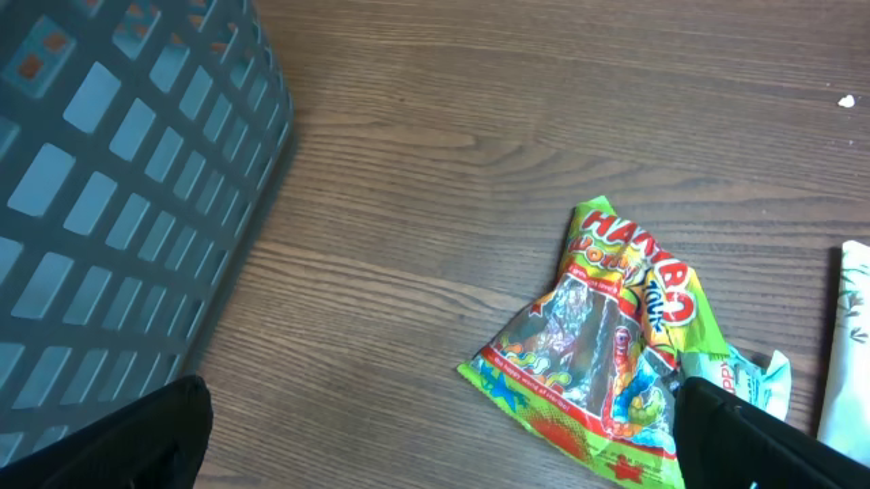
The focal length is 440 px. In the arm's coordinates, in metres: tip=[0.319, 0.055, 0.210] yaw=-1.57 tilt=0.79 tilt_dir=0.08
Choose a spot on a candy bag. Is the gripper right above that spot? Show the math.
Candy bag: at (575, 368)
Going straight down, the gripper lands at: (460, 400)
Error right in the picture ≈ 0.071 m
Error up in the picture ≈ 0.019 m
Picture right, in the arm's axes = (cos(yaw), sin(yaw)) = (cos(-1.57), sin(-1.57)) = (0.001, -1.000)
Picture up, in the arm's axes = (-sin(yaw), cos(yaw)) = (1.000, 0.001)
Move = error right × picture right + error up × picture up = 0.071 × (0.001, -1.000) + 0.019 × (1.000, 0.001) = (0.019, -0.071) m
Goal = tip + move = (0.319, 0.055) + (0.019, -0.071) = (0.338, -0.016) m
Distance to move = √(0.019² + (-0.071)²) = 0.073 m
Lined up (within 0.02 m)? 0.073 ≥ 0.02, so no
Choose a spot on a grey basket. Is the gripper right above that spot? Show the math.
Grey basket: at (146, 106)
Going straight down, the gripper lands at: (460, 400)
Error right in the picture ≈ -0.136 m
Error up in the picture ≈ 0.124 m
Picture right, in the arm's axes = (cos(yaw), sin(yaw)) = (cos(-1.57), sin(-1.57)) = (0.001, -1.000)
Picture up, in the arm's axes = (-sin(yaw), cos(yaw)) = (1.000, 0.001)
Move = error right × picture right + error up × picture up = -0.136 × (0.001, -1.000) + 0.124 × (1.000, 0.001) = (0.124, 0.136) m
Goal = tip + move = (0.319, 0.055) + (0.124, 0.136) = (0.443, 0.191) m
Distance to move = √(0.124² + 0.136²) = 0.184 m
Lined up (within 0.02 m)? 0.184 ≥ 0.02, so no
